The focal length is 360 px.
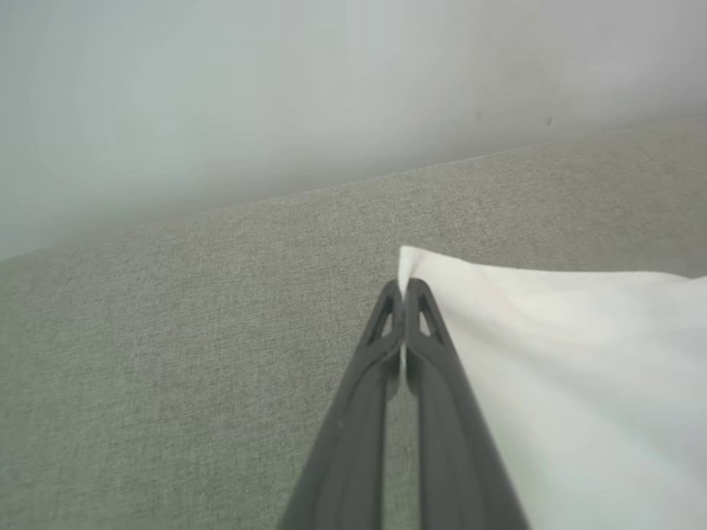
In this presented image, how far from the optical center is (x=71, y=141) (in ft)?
1.029

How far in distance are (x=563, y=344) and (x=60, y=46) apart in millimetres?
357

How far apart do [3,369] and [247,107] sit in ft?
0.785

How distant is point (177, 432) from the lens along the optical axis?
15.9 cm

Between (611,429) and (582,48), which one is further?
(582,48)

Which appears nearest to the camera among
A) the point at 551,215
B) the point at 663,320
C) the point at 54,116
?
the point at 663,320

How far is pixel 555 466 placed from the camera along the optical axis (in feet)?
0.419

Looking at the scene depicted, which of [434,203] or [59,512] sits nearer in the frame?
[59,512]

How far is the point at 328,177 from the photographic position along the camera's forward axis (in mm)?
392

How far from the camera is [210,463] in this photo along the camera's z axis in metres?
0.150

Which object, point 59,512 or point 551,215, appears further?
point 551,215

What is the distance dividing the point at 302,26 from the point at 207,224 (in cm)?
16.3

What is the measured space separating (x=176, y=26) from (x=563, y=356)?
12.34 inches

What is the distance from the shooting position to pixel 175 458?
0.154m

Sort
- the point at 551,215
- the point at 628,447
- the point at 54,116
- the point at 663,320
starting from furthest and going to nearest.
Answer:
the point at 54,116 > the point at 551,215 > the point at 663,320 > the point at 628,447

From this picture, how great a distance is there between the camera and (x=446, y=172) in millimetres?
229

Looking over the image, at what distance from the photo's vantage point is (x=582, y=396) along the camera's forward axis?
0.138m

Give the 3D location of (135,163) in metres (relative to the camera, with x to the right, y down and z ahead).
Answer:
(-0.192, -0.089, 0.342)

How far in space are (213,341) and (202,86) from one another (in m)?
0.215

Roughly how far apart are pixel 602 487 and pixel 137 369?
0.686ft

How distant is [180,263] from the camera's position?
0.213 meters

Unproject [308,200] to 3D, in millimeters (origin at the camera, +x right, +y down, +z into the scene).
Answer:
(-27, -40, 229)

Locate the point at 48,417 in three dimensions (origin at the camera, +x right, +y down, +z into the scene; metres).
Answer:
(-0.142, 0.071, 0.175)
